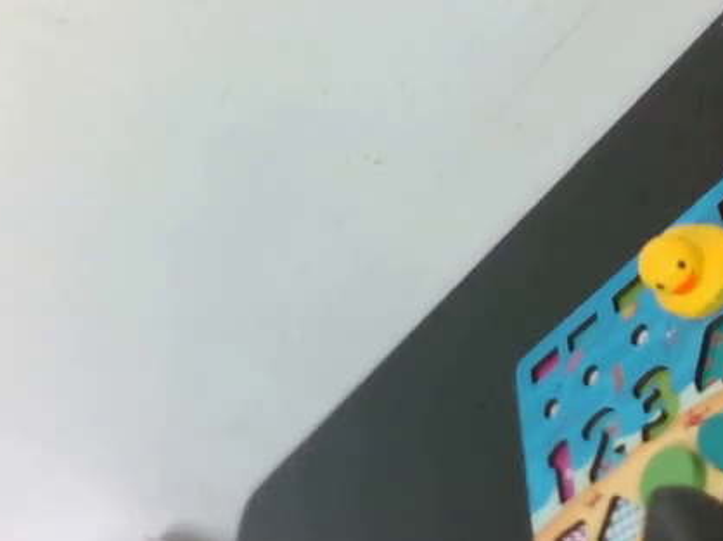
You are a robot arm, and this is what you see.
| camera depth of point column 341, row 529 (centimeters) | 79 |
| camera depth of point column 256, row 341 (centimeters) | 84 |
| camera depth of point column 76, row 422 (centimeters) | 90 |
| camera depth of point column 441, row 292 (centimeters) | 81 |
| camera depth of point column 564, row 396 (centimeters) | 62 |
| camera depth of point column 704, row 405 (centimeters) | 52 |
| depth reading for point column 230, row 178 (centimeters) | 74 |
